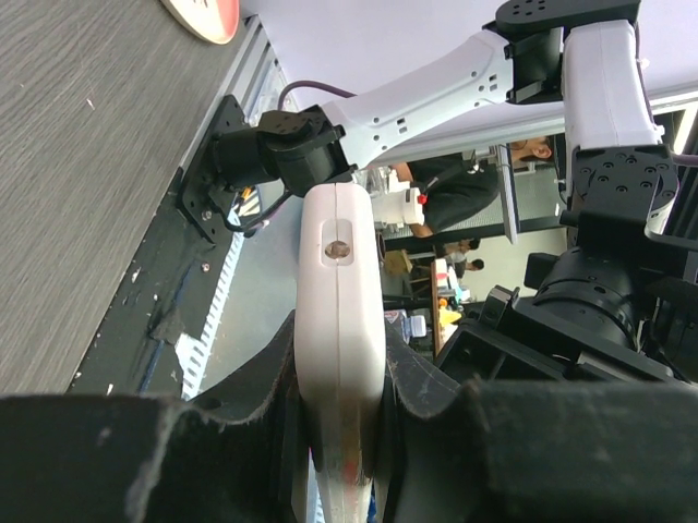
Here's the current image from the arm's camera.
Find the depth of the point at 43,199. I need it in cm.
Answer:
28.0
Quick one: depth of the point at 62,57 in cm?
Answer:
30.9
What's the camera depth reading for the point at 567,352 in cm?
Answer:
19.0
